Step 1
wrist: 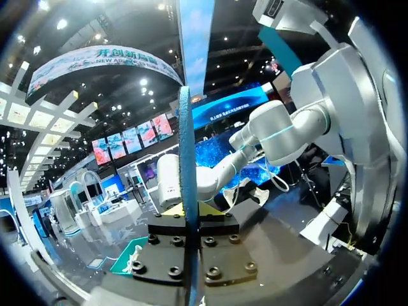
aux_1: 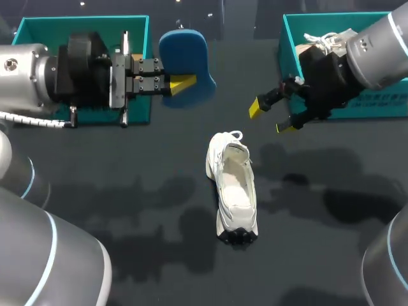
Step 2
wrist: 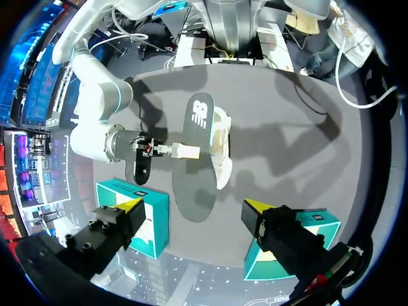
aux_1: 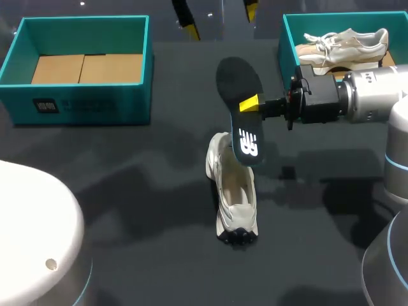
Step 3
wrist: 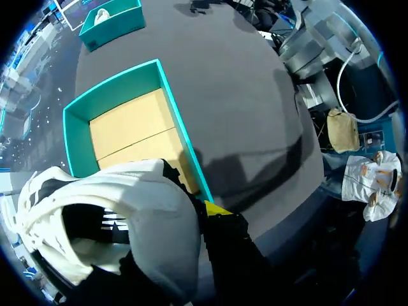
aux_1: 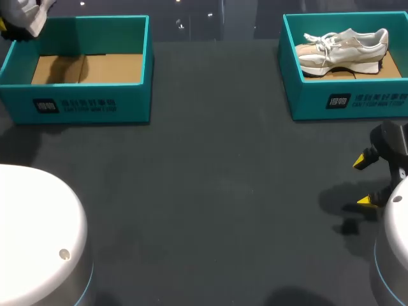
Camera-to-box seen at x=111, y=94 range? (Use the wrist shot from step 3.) About 30 centimetres from the camera.
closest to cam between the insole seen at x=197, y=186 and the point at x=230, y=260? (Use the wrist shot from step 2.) the insole seen at x=197, y=186
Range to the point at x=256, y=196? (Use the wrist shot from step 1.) 161 centimetres, roughly.
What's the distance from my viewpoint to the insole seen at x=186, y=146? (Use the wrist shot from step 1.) The insole seen at x=186, y=146 sits about 8 centimetres away.
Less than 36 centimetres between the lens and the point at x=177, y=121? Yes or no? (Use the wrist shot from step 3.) Yes
